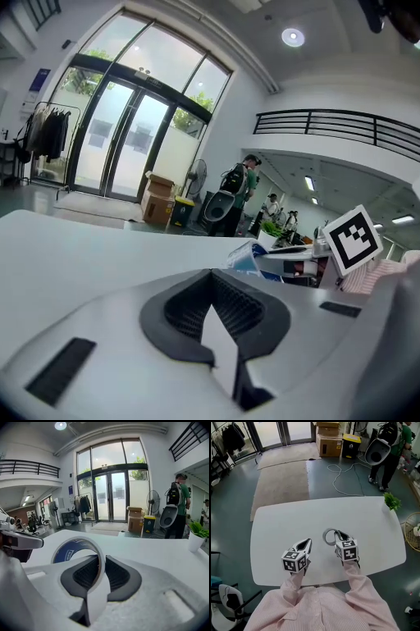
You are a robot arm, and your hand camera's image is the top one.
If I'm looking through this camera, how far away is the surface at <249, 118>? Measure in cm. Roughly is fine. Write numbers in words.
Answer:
two hundred ninety-eight centimetres
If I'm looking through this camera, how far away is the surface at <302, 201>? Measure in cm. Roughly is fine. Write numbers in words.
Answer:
five hundred fifty-one centimetres
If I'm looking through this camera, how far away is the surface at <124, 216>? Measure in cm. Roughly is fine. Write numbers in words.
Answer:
one hundred eighty-six centimetres
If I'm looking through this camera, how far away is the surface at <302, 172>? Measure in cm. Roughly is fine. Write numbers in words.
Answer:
three hundred thirty-one centimetres
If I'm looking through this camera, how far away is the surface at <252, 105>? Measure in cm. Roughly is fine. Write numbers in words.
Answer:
two hundred eighty-seven centimetres
